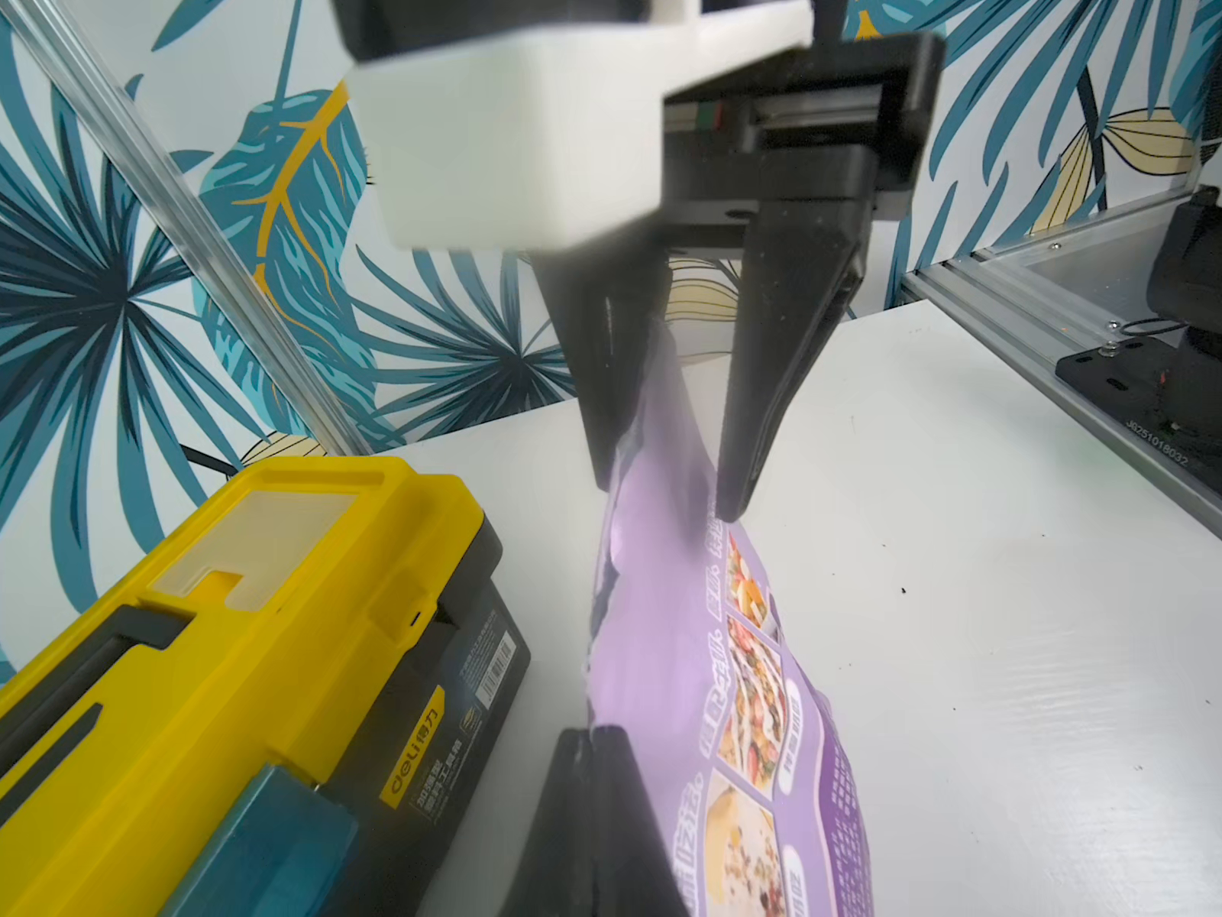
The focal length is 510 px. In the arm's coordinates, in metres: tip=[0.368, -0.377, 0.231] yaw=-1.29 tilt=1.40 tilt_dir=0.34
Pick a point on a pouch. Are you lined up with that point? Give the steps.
Pouch: at (690, 675)
Going straight down, the gripper lands: below the image
Gap right in the image ≈ 0.017 m
Gap up in the image ≈ 0.027 m
Image right, in the arm's axes = (cos(yaw), sin(yaw)) = (cos(-1.29), sin(-1.29)) = (0.277, -0.961)
Image up, in the arm's axes = (-sin(yaw), cos(yaw)) = (0.961, 0.277)
Move = gap right * image right + gap up * image up = 0.017 * (0.277, -0.961) + 0.027 * (0.961, 0.277) = (0.031, -0.009) m
Goal = tip + move = (0.368, -0.377) + (0.031, -0.009) = (0.399, -0.386) m
Length of the move = sqrt(0.031^2 + (-0.009)^2) = 0.032 m
Lined up (within 0.02 m)? 0.032 >= 0.02, so no
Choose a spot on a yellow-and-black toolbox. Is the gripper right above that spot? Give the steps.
Yellow-and-black toolbox: at (177, 675)
Going straight down, the gripper lands: below the image
Gap right in the image ≈ -0.188 m
Gap up in the image ≈ 0.070 m
Image right, in the arm's axes = (cos(yaw), sin(yaw)) = (cos(-1.29), sin(-1.29)) = (0.277, -0.961)
Image up, in the arm's axes = (-sin(yaw), cos(yaw)) = (0.961, 0.277)
Move = gap right * image right + gap up * image up = -0.188 * (0.277, -0.961) + 0.070 * (0.961, 0.277) = (0.015, 0.200) m
Goal = tip + move = (0.368, -0.377) + (0.015, 0.200) = (0.383, -0.177) m
Length of the move = sqrt(0.015^2 + 0.200^2) = 0.201 m
Lined up (within 0.02 m)? 0.201 >= 0.02, so no
